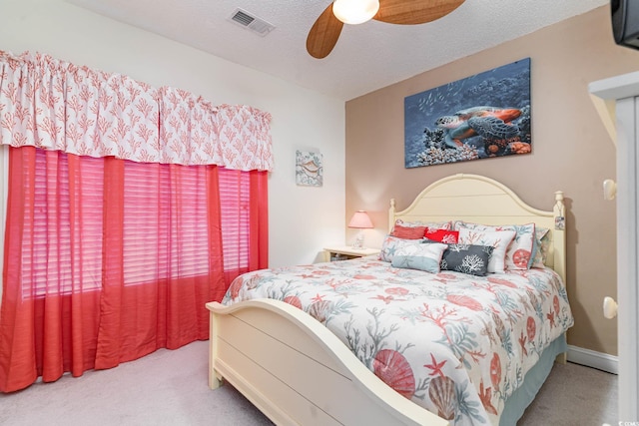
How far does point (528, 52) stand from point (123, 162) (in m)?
3.33

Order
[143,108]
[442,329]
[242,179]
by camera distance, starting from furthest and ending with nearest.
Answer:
[242,179] → [143,108] → [442,329]

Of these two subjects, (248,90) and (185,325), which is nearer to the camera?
(185,325)

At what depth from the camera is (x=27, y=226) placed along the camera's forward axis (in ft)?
6.40

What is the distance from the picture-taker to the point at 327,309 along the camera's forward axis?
1389mm

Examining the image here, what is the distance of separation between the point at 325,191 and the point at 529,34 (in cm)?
240

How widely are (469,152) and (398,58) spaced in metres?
1.10

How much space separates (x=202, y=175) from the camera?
108 inches

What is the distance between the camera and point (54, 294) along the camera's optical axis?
205 centimetres

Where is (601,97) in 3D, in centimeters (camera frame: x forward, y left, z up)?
(55, -50, 20)

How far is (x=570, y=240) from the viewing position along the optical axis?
235cm

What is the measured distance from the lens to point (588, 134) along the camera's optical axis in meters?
2.28

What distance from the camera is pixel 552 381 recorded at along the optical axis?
2.05 meters

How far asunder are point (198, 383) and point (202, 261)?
1.03 metres

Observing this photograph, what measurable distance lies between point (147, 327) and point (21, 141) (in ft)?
5.01

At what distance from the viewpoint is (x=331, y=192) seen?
3898mm

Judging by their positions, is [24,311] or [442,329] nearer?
[442,329]

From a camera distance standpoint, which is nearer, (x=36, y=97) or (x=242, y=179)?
(x=36, y=97)

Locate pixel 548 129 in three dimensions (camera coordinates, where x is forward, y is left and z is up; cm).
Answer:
(246, -181, 66)

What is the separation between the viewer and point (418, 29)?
247 cm

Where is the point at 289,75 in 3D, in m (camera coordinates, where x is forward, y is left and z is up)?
(3.30, 0.32, 1.47)

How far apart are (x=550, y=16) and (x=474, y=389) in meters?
2.73

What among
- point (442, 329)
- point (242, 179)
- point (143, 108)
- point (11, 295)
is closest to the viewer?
point (442, 329)
